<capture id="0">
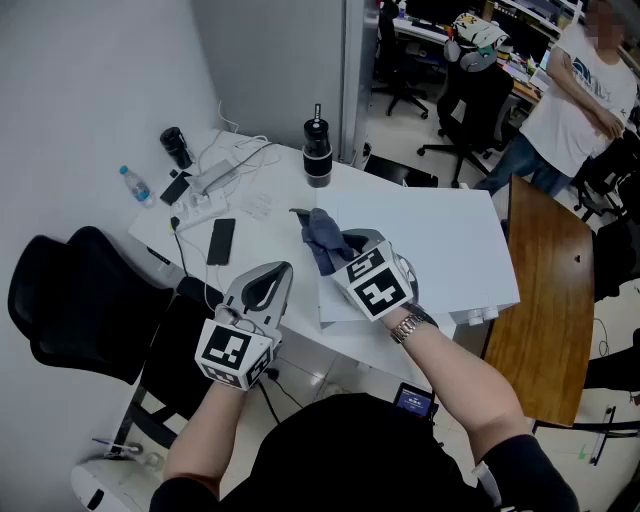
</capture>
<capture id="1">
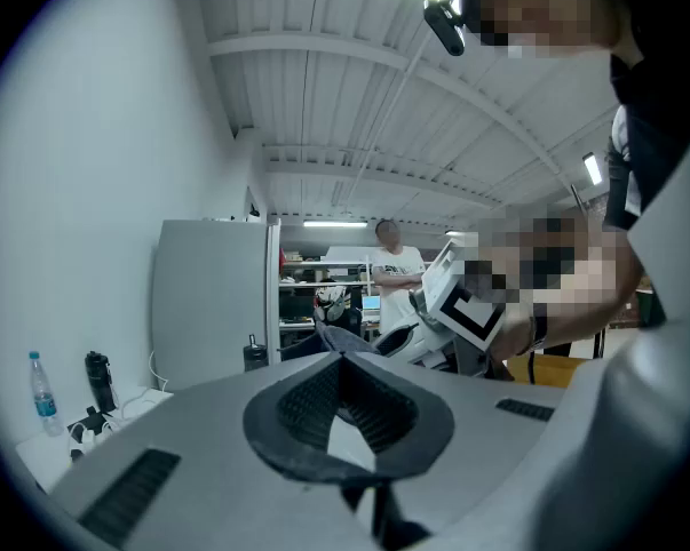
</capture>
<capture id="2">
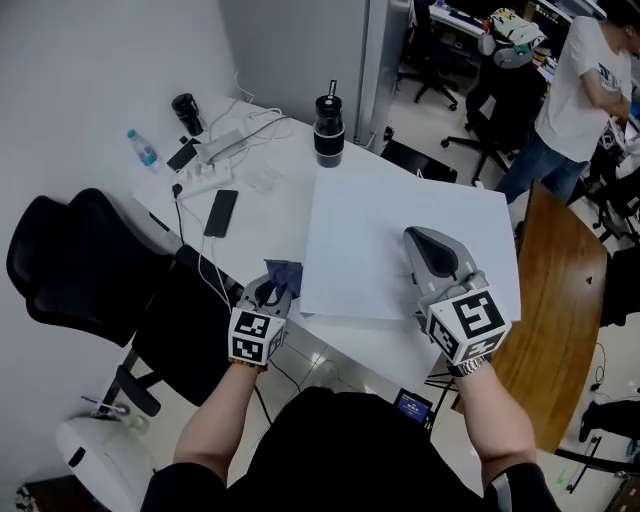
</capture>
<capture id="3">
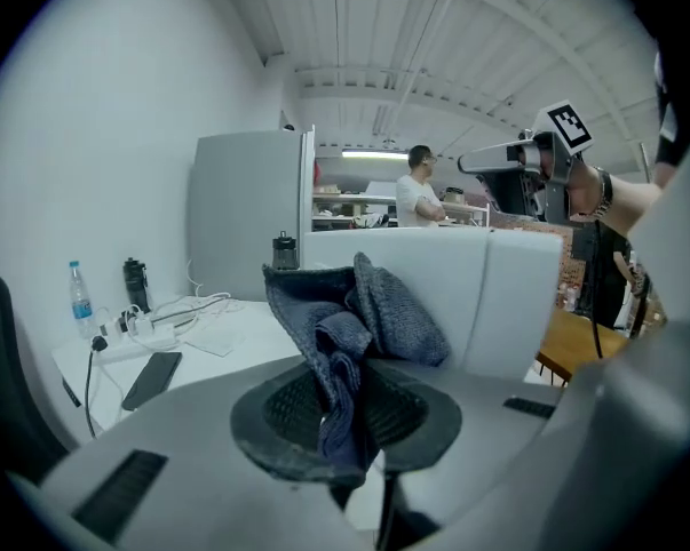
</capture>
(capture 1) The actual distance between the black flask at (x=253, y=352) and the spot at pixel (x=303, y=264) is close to 10ft.
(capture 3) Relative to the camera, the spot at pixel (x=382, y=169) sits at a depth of 11ft.
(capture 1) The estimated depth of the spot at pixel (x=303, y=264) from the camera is 11ft.
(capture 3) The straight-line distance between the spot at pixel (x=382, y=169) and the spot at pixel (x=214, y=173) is 12ft.
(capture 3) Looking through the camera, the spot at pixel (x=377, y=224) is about 5ft away.
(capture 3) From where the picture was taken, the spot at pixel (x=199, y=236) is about 2ft away.
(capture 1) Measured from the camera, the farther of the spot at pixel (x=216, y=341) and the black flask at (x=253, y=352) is the spot at pixel (x=216, y=341).
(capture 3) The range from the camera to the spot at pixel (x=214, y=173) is 2ft.
